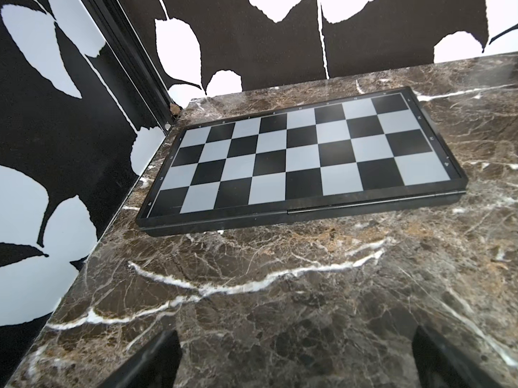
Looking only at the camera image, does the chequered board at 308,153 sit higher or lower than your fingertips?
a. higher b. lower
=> a.
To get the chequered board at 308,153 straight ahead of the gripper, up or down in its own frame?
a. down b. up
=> b.
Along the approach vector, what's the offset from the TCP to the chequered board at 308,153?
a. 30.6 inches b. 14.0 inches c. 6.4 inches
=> c.
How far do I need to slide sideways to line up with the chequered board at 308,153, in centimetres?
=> right by 1.5 centimetres
